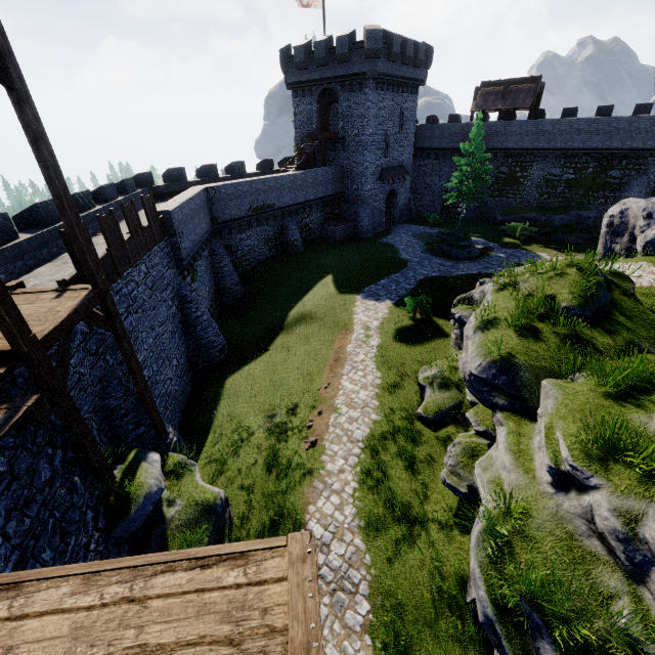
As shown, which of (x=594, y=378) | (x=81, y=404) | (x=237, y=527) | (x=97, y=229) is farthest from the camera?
(x=97, y=229)

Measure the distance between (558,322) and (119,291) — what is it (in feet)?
47.8

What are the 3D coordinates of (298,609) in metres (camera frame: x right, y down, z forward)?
(-0.29, 2.78, 3.22)

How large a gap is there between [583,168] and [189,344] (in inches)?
1598

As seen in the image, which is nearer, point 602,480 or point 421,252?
point 602,480

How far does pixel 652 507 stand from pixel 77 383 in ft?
42.1

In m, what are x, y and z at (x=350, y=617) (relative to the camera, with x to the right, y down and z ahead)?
(0.55, 6.96, 7.85)

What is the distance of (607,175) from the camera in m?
32.3

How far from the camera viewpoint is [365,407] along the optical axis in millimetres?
13281

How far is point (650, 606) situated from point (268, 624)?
5428mm

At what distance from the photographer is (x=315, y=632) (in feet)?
10.1

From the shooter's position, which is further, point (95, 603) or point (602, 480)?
point (602, 480)

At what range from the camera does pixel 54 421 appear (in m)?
7.86

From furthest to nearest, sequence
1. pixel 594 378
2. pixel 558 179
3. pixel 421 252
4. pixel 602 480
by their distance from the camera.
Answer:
pixel 558 179
pixel 421 252
pixel 594 378
pixel 602 480

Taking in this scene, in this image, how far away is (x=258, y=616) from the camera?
321 centimetres

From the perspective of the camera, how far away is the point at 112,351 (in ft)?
36.7

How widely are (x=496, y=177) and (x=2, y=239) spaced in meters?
43.5

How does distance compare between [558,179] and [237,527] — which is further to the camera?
[558,179]

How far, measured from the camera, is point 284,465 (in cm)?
1177

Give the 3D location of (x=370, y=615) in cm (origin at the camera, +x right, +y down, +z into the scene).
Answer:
(104, 686, 779)

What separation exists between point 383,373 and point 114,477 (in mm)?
10626

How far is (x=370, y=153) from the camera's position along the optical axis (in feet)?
106

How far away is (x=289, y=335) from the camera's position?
2123 cm
